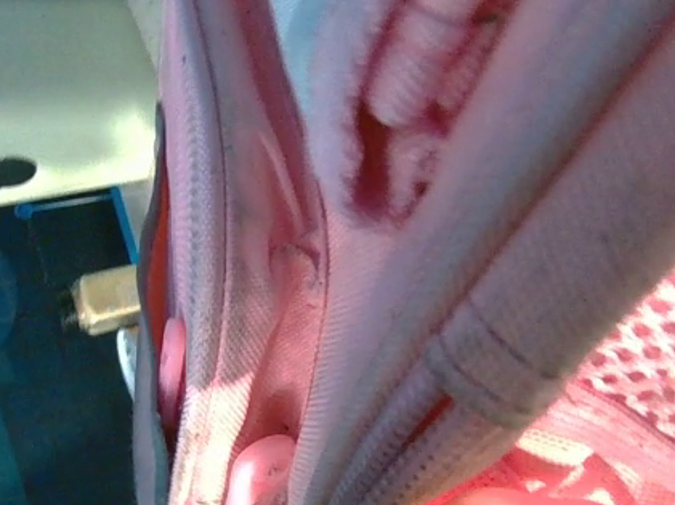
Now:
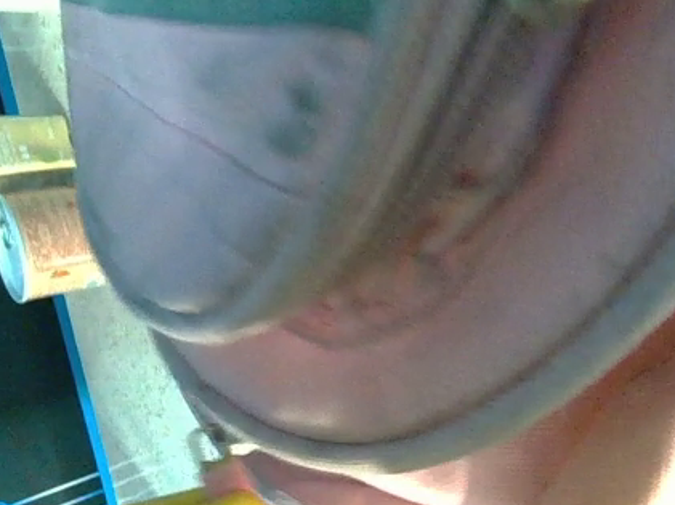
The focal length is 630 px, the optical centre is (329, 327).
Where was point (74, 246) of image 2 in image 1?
hidden
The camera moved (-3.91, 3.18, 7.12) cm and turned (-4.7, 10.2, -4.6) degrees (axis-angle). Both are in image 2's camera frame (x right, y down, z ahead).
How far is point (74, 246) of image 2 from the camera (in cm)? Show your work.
Same point in image 1: hidden, so can't triangulate
Estimated depth ≈ 42.4 cm
